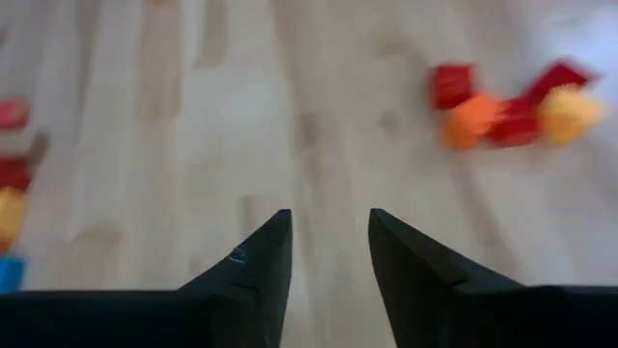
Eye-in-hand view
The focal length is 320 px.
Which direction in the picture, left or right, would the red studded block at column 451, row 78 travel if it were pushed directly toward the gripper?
left

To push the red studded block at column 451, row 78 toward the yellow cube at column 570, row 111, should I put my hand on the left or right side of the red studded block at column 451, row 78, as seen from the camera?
left

